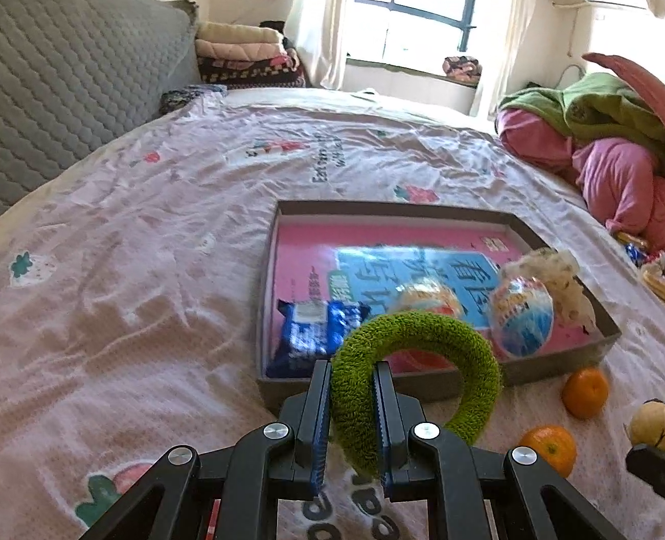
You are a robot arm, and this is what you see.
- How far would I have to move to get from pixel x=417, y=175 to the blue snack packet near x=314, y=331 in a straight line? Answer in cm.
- approx. 40.9 cm
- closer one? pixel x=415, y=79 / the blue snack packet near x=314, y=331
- the blue snack packet near x=314, y=331
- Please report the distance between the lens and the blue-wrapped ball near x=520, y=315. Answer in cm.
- approx. 18.6 cm
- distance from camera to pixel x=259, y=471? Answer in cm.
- approx. 6.2 cm
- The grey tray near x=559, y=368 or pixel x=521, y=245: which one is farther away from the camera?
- pixel x=521, y=245
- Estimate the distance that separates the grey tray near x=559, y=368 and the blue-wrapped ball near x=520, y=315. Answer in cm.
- approx. 6.4 cm
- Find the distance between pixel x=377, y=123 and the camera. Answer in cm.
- approx. 78.3 cm
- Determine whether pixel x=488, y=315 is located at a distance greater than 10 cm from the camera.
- yep
